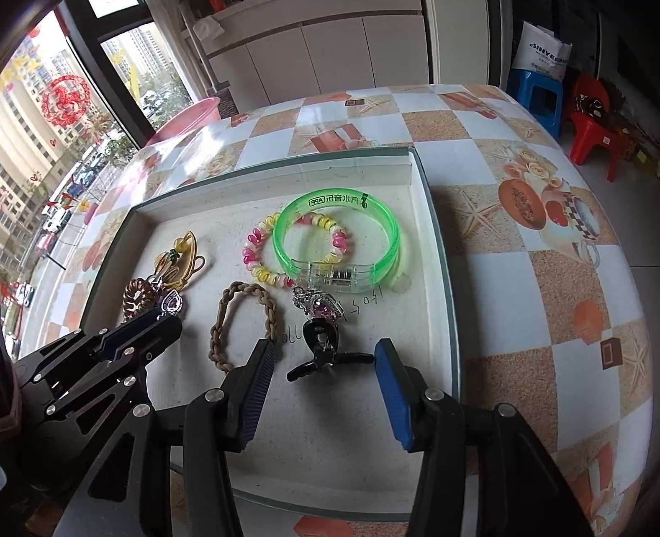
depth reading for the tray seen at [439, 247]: 12 cm
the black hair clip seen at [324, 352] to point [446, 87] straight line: 41 cm
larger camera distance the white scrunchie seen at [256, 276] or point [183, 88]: not visible
